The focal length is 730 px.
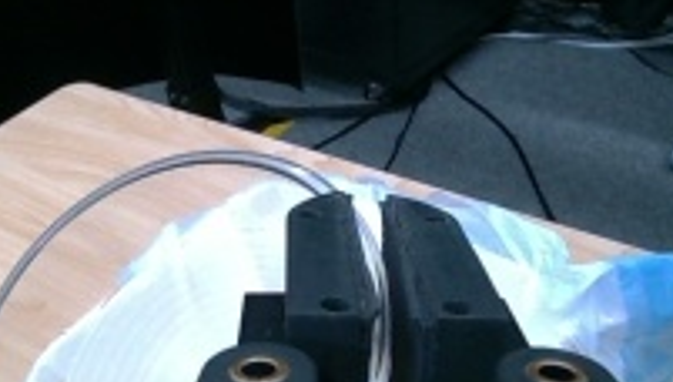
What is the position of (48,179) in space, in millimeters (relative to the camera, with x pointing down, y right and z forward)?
(-10, -250, 621)

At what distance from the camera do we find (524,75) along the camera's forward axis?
1.901m

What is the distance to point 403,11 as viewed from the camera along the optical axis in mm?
1641

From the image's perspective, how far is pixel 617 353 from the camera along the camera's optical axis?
0.250 metres

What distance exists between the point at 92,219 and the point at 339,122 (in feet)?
4.209

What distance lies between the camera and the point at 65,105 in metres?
0.720

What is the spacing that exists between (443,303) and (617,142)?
1679mm

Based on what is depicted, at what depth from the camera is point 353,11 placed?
1.672 metres

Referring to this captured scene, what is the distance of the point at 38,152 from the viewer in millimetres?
658

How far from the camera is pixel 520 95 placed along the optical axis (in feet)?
6.001

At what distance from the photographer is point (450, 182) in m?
1.592

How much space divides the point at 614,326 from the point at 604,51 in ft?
6.089

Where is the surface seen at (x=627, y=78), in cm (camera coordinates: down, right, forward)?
(-27.6, 71.6, 183.4)

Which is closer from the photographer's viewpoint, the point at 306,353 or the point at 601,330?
the point at 306,353

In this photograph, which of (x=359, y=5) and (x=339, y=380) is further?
(x=359, y=5)

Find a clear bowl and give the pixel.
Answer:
(98, 309)

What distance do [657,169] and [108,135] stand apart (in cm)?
125.0

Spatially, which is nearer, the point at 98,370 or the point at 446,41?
the point at 98,370
